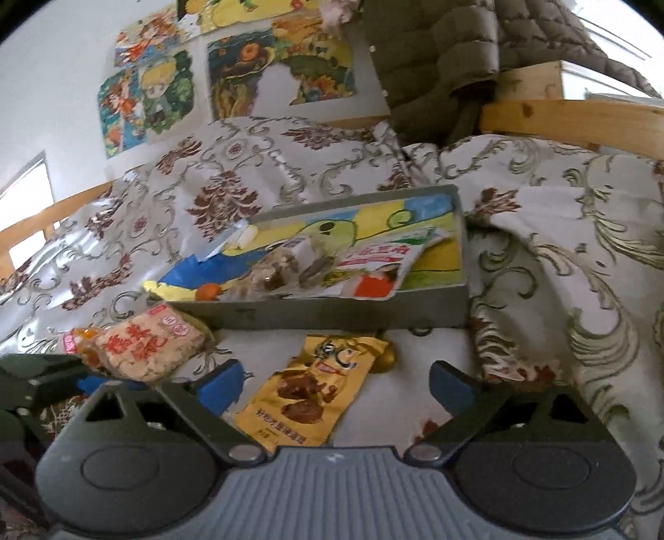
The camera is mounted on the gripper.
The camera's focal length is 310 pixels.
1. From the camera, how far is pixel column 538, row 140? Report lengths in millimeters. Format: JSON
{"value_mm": 295}
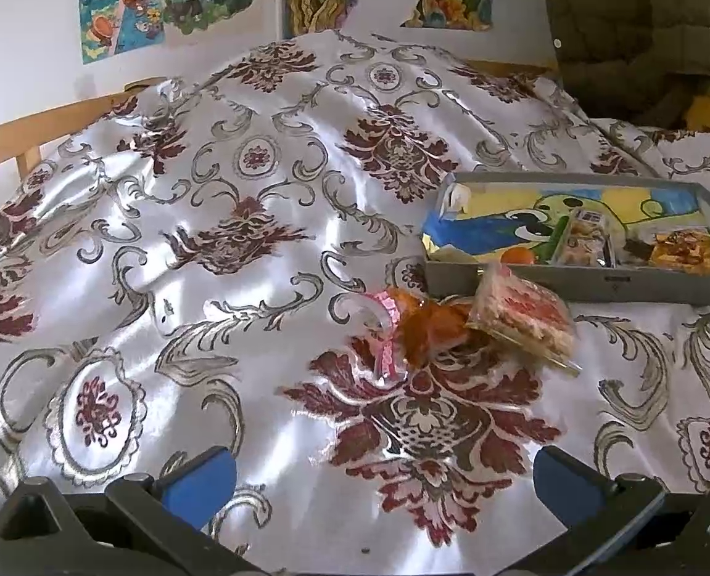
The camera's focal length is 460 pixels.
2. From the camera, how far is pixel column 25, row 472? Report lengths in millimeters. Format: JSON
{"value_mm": 156}
